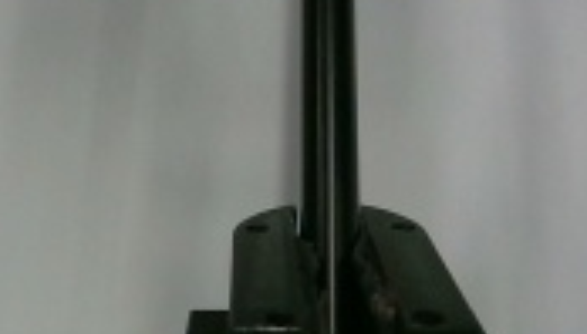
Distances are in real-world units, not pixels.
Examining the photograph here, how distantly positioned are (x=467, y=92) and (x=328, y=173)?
6.7cm

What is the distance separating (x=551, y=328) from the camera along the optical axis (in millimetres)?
138

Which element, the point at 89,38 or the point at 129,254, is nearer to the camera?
the point at 129,254

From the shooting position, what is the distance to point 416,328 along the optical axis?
0.242ft

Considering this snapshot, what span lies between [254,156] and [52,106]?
59mm

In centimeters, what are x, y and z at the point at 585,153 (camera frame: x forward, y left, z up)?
(14.6, -5.6, 0.2)

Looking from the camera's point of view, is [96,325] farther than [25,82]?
No

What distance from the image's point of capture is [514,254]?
0.144 meters

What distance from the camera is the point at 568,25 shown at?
15.4 cm

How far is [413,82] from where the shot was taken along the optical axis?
0.525ft

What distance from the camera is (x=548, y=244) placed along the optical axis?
0.468 feet

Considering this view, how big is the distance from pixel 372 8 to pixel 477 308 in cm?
7.0

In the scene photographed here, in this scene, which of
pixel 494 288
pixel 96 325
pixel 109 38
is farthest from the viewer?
pixel 109 38

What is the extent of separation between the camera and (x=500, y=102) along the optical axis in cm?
15.3

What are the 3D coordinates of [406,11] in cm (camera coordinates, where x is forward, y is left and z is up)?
(16.5, -2.4, 3.3)

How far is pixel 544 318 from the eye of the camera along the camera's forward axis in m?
0.139

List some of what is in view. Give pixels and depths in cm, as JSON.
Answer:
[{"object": "rod", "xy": [325, 45], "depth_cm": 10.2}]

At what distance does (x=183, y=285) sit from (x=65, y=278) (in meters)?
0.031
